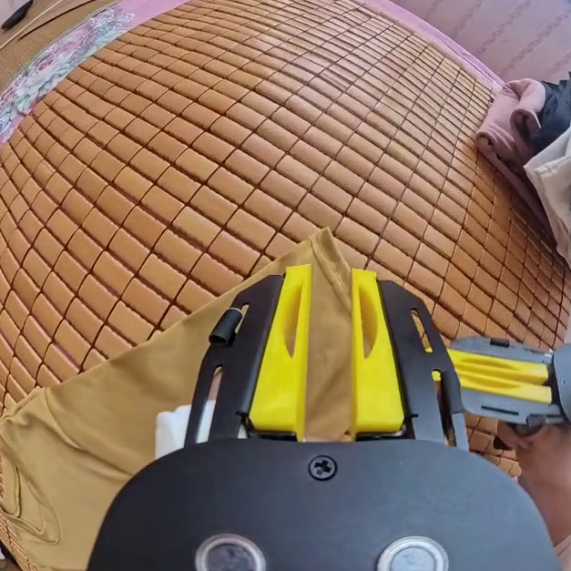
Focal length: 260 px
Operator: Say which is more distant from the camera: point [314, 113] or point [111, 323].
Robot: point [314, 113]
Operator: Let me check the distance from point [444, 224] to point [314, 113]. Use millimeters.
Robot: 179
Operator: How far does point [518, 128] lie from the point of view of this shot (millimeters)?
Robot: 203
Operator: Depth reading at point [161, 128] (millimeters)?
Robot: 205
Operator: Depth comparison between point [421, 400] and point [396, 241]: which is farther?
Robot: point [396, 241]
